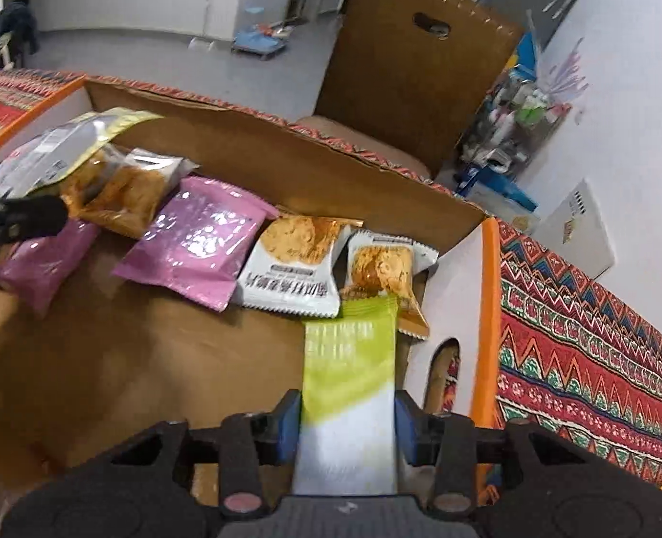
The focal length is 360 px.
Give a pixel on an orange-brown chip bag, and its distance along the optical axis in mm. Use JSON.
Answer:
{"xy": [123, 190], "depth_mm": 207}

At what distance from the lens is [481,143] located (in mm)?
1624

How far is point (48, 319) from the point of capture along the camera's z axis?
15.8 centimetres

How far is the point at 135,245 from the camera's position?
0.616 feet

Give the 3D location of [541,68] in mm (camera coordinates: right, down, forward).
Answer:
(1317, -1362, 1746)

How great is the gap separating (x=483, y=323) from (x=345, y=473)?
9.5 cm

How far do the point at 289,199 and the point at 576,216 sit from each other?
108.9cm

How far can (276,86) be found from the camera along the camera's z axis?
1930mm

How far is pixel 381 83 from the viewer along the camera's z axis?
0.774 meters

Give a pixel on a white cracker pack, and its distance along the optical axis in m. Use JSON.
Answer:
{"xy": [296, 266], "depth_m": 0.209}

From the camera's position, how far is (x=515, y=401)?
0.208m

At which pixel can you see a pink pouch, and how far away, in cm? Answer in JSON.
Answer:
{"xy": [195, 241], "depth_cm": 19.7}

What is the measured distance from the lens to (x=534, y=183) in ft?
4.538

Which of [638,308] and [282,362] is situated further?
[638,308]

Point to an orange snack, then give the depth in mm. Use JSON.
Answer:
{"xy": [387, 267], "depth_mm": 201}

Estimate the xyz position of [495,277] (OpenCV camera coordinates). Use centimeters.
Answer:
(8.3, 0.3, 16.8)

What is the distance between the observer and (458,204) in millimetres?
206

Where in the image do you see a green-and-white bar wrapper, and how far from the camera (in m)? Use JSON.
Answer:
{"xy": [345, 376], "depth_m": 0.143}

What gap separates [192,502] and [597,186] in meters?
1.264

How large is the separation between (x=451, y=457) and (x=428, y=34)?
86.3 cm

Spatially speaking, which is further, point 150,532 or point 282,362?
point 282,362

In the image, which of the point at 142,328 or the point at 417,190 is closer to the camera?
the point at 142,328
